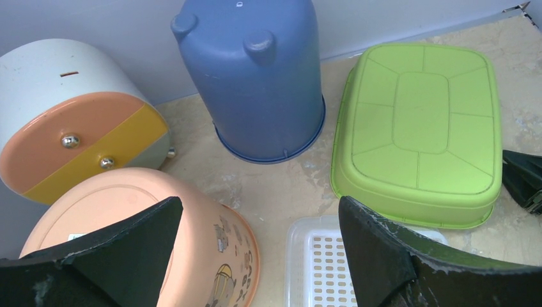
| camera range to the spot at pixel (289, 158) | 554 mm |
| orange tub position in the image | (109, 204) |
